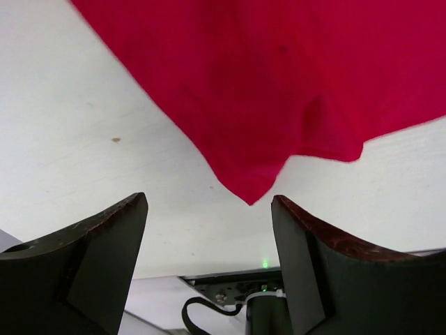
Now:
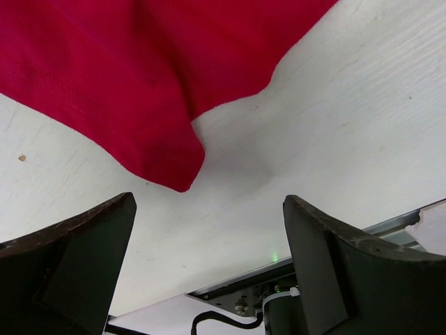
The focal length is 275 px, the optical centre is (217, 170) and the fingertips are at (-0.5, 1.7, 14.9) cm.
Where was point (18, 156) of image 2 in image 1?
[113, 138]
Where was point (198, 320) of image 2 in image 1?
[188, 303]
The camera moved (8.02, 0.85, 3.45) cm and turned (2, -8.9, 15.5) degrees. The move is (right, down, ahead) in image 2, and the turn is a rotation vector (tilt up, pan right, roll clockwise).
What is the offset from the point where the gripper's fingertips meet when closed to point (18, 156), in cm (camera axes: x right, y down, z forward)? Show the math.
Same point in image 1: (113, 138)
Lens distortion: small
Without the rotation = (113, 138) rotated by (-2, 8.9, -15.5) degrees = (156, 171)
Disparity in x = 156 - 18 = 138 px
Pixels from centre = 156 - 217 = -61 px
Depth = (focal length * move right - pixels from centre * move ahead) / disparity = (275 * 8.02 - (-61) * 3.45) / 138 = (2205.5 - (-210.45)) / 138 = 2415.95 / 138 = 17.5 cm
Right of the camera ~ -12.9 cm
Down from the camera ~ -0.9 cm
From the fingertips = (right, down, depth) - fingertips = (-12.9, -0.9, 17.5) - (-0.5, 1.7, 14.9) = (-12.4, -2.6, 2.6) cm
Between the fingers? no
